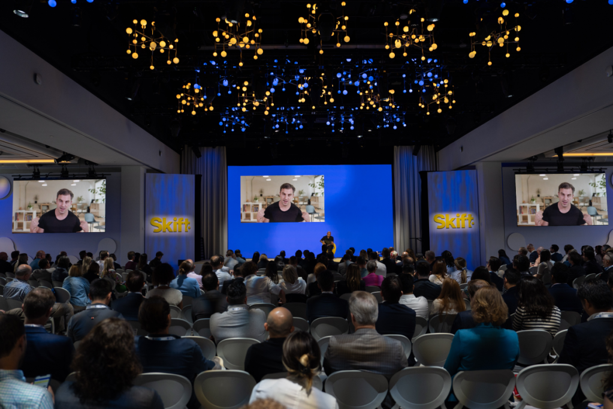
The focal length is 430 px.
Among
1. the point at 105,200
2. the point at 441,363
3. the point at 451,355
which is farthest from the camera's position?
the point at 105,200

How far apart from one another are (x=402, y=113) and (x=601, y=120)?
5395mm

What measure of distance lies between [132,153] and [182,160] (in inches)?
195

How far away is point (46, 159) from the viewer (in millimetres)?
13141

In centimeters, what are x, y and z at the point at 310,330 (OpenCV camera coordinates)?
(4, 126, 431)

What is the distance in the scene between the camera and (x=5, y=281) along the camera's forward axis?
7633 mm

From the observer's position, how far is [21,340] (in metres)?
2.24

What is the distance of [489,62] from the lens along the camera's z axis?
23.7ft

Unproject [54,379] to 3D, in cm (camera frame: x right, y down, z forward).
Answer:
(-168, 117, 289)

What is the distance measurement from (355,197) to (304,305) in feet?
38.1

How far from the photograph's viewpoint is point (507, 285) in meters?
5.28

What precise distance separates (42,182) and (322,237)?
9481 millimetres

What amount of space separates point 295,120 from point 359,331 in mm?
11058

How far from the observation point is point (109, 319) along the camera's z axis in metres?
1.97

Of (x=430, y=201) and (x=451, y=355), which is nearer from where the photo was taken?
(x=451, y=355)

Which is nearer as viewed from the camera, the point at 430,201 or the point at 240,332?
the point at 240,332

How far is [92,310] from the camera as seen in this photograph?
3.81 meters

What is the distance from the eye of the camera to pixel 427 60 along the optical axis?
363 inches

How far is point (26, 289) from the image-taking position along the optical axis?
5734mm

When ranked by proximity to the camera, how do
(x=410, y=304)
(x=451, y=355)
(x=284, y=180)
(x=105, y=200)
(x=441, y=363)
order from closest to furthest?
(x=451, y=355), (x=441, y=363), (x=410, y=304), (x=105, y=200), (x=284, y=180)

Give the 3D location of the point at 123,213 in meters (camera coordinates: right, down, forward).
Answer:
(-5.67, 0.27, 13.41)

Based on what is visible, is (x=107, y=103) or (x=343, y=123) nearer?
(x=107, y=103)

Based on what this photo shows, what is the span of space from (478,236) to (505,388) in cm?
1206
